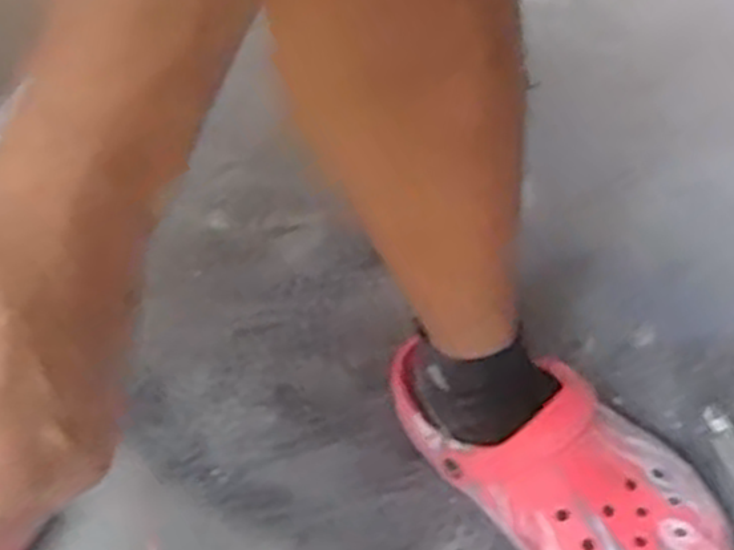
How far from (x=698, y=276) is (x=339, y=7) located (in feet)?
1.468

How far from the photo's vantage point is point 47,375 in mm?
295

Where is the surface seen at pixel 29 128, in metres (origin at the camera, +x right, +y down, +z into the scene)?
(-0.088, -0.039, 0.300)

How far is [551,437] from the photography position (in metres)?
0.600

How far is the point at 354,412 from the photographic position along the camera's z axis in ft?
2.385

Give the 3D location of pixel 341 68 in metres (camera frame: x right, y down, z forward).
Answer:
(-0.008, -0.087, 0.455)

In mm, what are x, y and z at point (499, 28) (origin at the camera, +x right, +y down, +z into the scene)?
(60, -107, 455)

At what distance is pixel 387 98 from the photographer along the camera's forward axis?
18.09 inches

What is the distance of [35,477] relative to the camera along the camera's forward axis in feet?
0.972

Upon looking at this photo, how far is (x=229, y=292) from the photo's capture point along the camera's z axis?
0.811 m

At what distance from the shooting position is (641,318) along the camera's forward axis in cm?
74.4

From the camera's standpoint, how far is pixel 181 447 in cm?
73.0

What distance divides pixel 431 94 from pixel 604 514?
26.9 cm

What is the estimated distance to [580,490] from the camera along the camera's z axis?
582 millimetres

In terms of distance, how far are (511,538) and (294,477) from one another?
0.532 feet

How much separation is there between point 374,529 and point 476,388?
128mm

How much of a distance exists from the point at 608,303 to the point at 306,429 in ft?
0.788

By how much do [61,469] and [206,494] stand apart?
0.408 m
